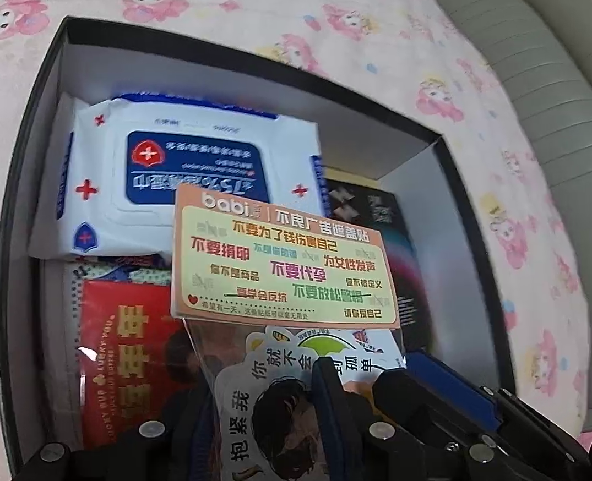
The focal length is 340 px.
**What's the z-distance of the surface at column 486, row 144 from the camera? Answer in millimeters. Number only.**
462

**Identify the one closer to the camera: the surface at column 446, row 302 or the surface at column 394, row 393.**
surface at column 394, row 393

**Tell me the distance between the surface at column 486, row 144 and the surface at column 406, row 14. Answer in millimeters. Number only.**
302

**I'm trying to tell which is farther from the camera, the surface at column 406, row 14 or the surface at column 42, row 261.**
surface at column 406, row 14

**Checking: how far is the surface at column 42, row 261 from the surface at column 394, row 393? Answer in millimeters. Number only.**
162

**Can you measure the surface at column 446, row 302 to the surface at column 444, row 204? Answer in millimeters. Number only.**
86

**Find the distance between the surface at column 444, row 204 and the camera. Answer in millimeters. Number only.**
280

